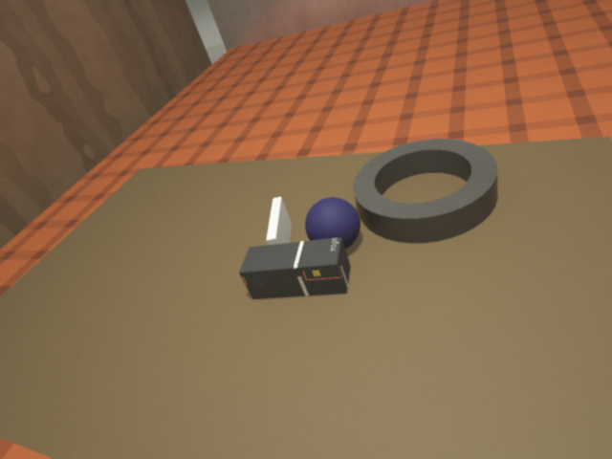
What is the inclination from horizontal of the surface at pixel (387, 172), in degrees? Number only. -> 90
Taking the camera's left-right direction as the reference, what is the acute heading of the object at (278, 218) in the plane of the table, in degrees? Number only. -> 88
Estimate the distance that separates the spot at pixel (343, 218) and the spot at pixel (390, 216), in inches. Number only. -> 1.4
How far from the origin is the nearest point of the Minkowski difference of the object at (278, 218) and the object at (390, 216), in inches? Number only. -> 2.4
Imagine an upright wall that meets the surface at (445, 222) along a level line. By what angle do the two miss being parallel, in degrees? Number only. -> 0
